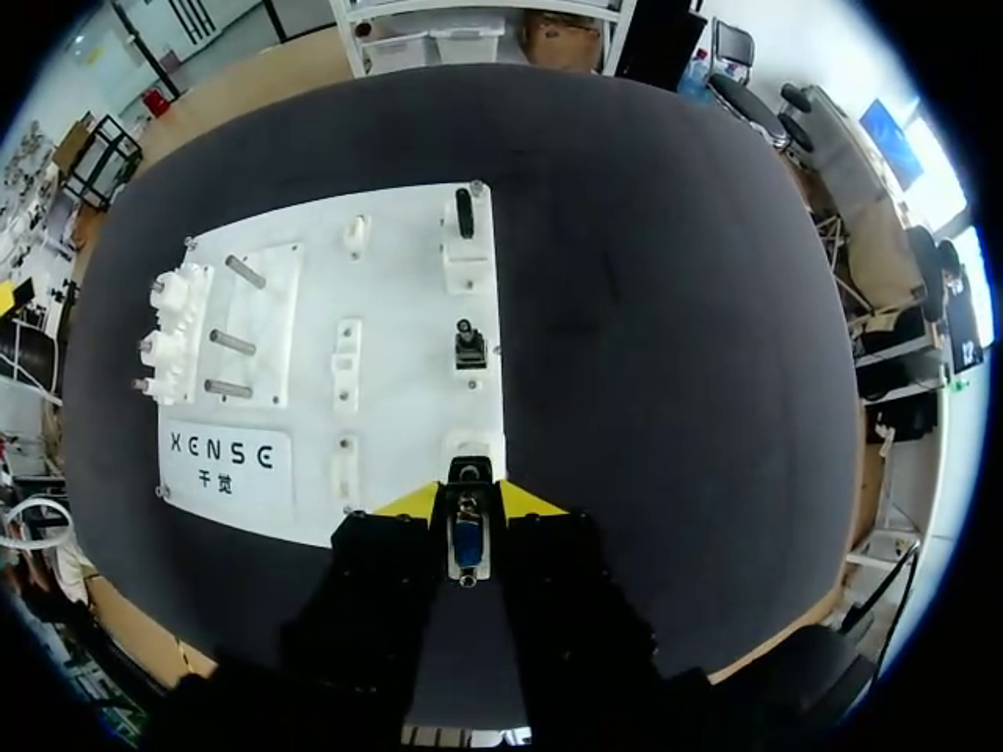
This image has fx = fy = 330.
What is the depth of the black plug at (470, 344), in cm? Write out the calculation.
True span ≈ 2.5 cm
Edge pixels: (470, 323), (470, 368)
Span in pixels = 368 − 323 = 45 px
Depth = focal length × true span ÷ span in pixels = 330 × 2.5 ÷ 45 = 18.3 cm
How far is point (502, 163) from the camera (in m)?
0.235
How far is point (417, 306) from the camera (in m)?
0.203
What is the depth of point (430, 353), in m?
0.198
